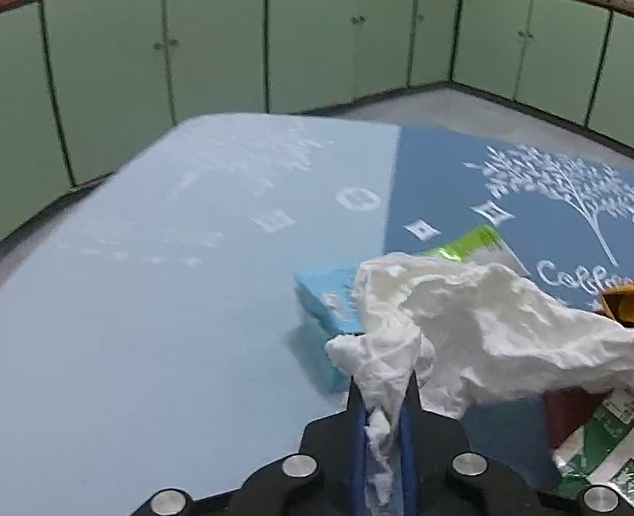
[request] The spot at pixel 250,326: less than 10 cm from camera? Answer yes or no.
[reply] No.
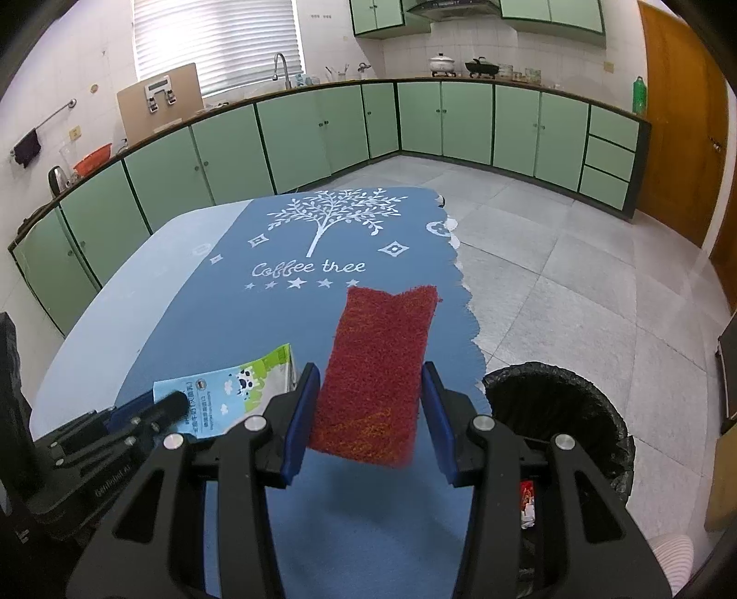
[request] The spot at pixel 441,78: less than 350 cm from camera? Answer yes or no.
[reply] Yes.
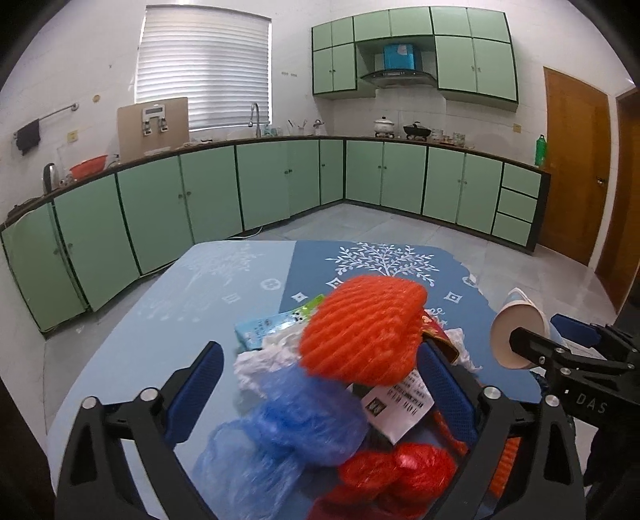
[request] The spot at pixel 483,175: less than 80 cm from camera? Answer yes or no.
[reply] No.
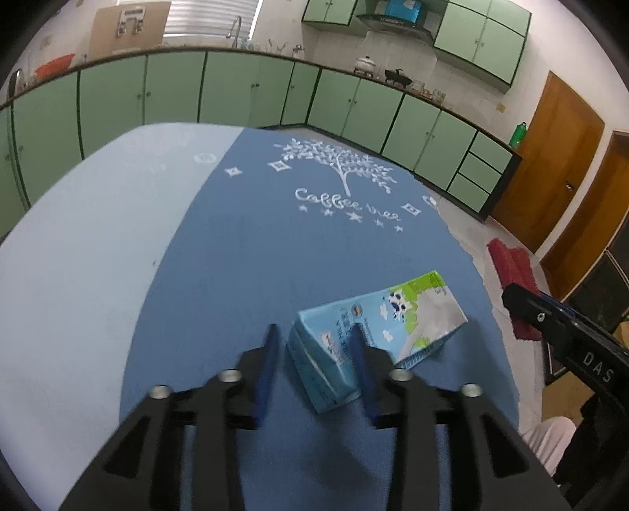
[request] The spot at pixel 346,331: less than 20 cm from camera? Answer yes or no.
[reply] Yes.
